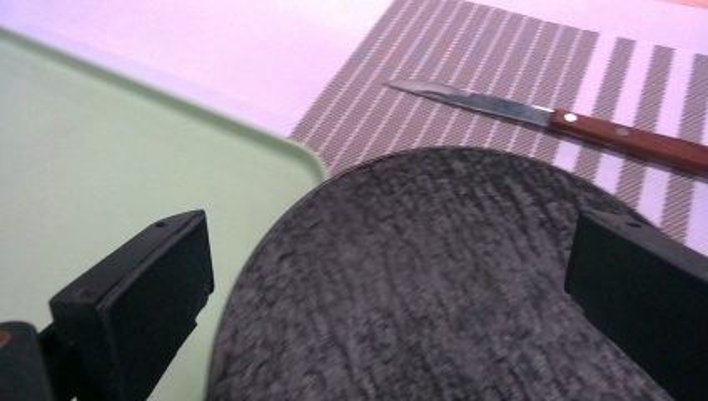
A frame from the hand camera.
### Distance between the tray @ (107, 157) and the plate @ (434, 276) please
22.2 centimeters

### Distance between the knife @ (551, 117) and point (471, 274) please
11.4 centimeters

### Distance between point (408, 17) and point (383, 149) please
13.1 centimeters

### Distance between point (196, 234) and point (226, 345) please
8.8 centimeters

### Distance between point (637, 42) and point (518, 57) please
7.9 centimeters

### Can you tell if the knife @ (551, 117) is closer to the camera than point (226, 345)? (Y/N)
N.

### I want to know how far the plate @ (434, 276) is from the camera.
Roughly 16.5 centimeters.

